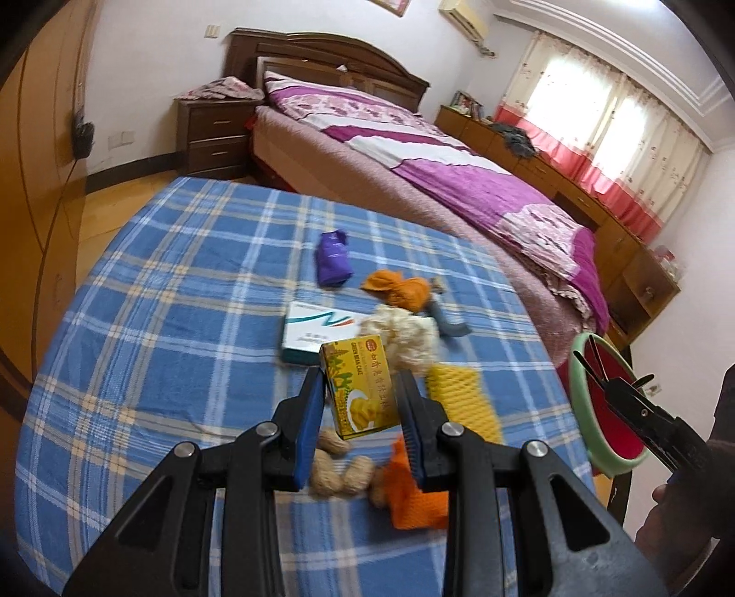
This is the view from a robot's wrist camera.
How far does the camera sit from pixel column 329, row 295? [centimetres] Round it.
Somewhere near 28 cm.
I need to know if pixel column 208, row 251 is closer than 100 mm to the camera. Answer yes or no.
no
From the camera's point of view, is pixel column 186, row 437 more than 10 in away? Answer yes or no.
no
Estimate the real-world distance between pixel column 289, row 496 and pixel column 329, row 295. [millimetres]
I get 186 mm.
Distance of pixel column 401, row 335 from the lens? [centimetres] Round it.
I'd estimate 20 cm.
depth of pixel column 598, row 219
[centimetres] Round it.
Estimated at 205 cm.
